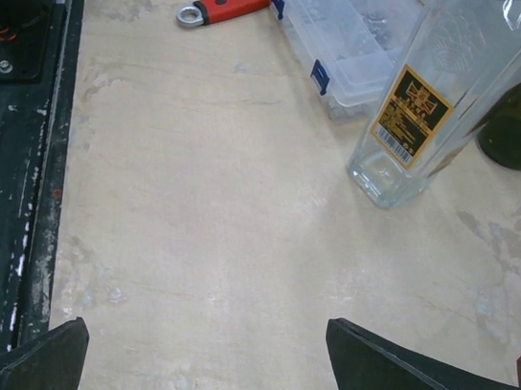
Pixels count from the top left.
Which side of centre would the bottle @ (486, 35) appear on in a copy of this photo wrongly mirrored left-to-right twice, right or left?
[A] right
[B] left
A

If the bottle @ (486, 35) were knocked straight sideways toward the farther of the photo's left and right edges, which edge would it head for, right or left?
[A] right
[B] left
B

